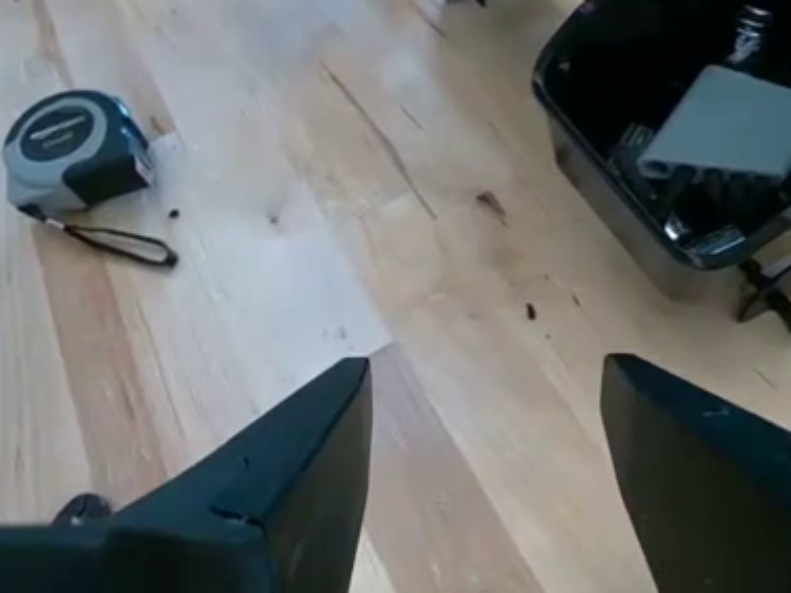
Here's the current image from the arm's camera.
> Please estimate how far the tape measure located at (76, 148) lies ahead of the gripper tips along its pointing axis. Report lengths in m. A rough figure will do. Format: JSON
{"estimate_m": 0.23}
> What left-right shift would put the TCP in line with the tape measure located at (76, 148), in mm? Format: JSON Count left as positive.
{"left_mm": 181}
